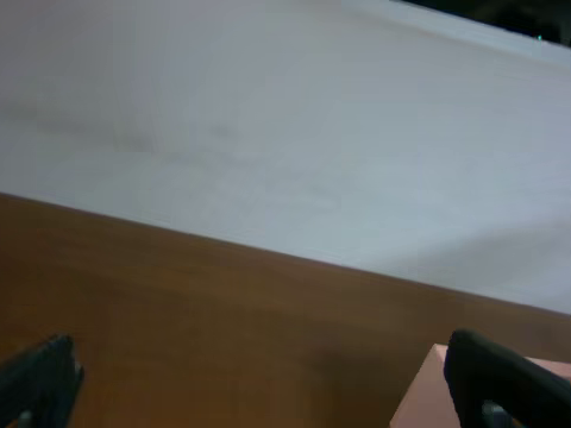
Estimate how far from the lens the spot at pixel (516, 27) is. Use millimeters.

533 mm

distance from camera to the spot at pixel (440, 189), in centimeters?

59.6 cm

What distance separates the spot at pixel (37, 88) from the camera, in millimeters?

511 mm

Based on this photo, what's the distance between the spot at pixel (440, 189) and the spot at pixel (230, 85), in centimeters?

34.8 cm

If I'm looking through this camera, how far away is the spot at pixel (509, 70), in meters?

0.534 m

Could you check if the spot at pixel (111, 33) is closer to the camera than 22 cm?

no

